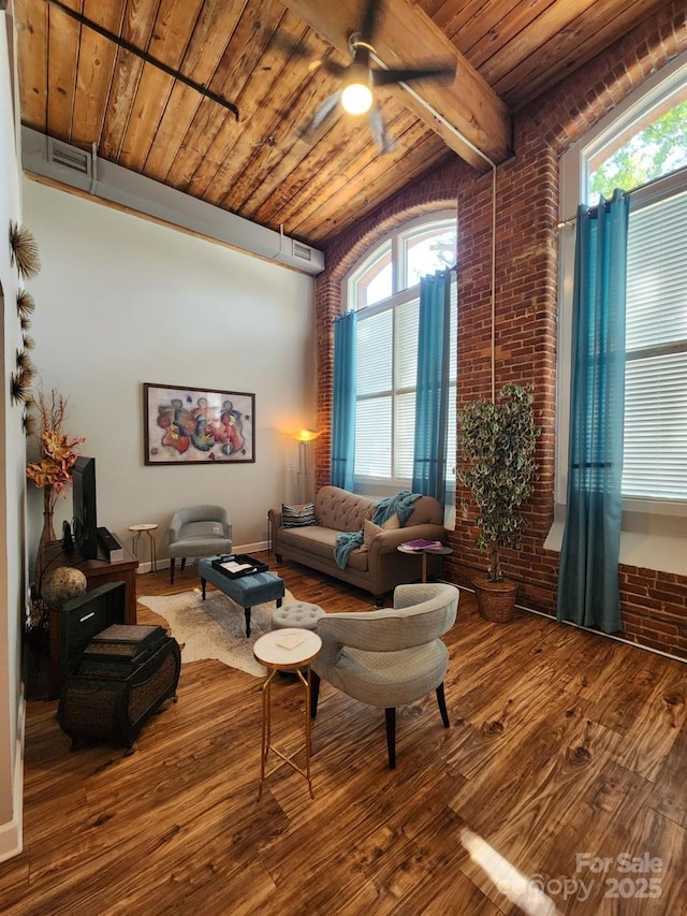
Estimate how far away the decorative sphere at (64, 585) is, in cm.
228.0
